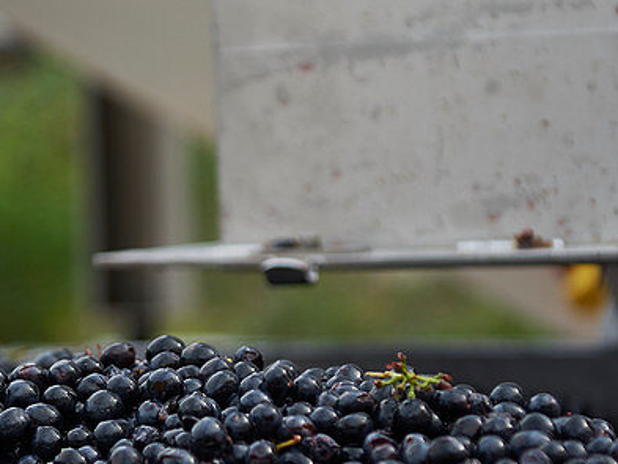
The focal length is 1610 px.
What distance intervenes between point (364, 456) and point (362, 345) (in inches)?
36.5

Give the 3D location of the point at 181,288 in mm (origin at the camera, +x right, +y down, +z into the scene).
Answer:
(-441, 196, 5561)

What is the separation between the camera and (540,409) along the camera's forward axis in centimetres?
110

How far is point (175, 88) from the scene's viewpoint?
3.78 m

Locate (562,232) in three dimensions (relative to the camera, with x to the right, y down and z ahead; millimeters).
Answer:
(213, 0, 1394)

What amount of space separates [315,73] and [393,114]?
80 millimetres

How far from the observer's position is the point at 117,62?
374cm

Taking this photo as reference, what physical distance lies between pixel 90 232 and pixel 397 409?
15.0ft

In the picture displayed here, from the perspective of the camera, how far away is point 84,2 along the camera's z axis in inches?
145

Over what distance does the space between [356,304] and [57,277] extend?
1.58 metres

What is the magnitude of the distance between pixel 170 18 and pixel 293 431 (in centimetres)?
274

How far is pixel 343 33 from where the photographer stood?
142 centimetres

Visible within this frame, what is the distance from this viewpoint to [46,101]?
9121 millimetres

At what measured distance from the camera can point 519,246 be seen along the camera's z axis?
136cm

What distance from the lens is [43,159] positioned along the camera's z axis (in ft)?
28.8

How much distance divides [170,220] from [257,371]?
4.57 metres

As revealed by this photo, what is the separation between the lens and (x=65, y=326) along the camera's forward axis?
8255 millimetres

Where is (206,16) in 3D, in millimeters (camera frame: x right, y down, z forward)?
(-232, -489, 3656)
